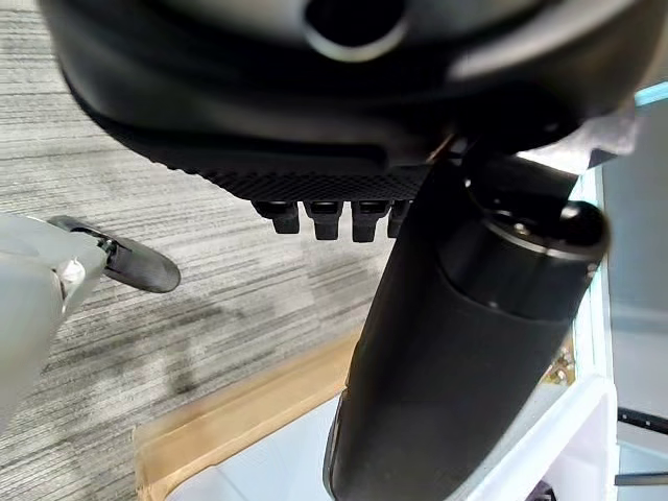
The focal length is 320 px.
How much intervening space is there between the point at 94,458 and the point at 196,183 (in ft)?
1.525

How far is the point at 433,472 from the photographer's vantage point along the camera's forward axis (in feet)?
0.259

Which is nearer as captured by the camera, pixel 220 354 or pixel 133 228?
pixel 133 228

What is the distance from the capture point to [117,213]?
0.492 m

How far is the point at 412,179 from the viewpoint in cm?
7.6

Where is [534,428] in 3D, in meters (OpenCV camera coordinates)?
(0.186, 0.168, 0.321)

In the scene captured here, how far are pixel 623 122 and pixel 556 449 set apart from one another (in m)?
0.357

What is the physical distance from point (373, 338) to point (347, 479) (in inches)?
1.81

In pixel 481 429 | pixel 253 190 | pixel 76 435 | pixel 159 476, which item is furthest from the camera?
pixel 76 435

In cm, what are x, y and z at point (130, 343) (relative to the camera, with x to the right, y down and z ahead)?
(-35.3, 12.9, 50.3)

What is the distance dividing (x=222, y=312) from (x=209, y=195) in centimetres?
21.3

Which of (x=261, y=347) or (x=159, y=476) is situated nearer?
(x=159, y=476)

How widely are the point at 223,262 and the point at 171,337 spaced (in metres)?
0.153

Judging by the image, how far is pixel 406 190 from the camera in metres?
0.086

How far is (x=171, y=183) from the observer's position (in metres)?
0.531

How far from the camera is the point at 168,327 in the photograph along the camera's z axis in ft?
1.744

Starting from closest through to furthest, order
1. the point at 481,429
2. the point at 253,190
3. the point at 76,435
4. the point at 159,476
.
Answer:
the point at 481,429 < the point at 253,190 < the point at 159,476 < the point at 76,435

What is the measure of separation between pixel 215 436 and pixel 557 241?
51.5 cm

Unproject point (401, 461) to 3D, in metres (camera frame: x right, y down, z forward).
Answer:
(0.012, 0.049, 0.078)

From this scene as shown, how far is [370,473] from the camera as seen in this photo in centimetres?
8.3

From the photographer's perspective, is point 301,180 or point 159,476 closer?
point 301,180

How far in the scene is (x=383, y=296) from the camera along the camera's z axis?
0.071m

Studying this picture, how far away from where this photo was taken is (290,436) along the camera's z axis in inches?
16.06
